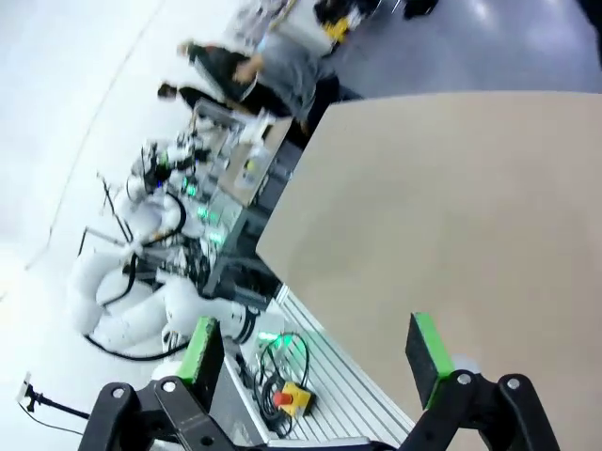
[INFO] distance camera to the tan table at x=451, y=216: 0.56 metres
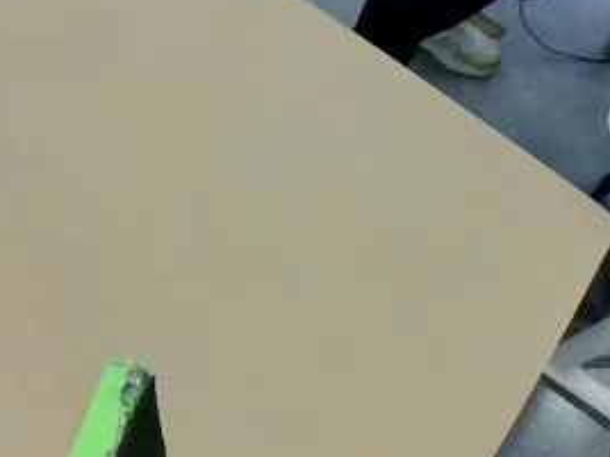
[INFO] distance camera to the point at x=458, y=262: 0.77 metres
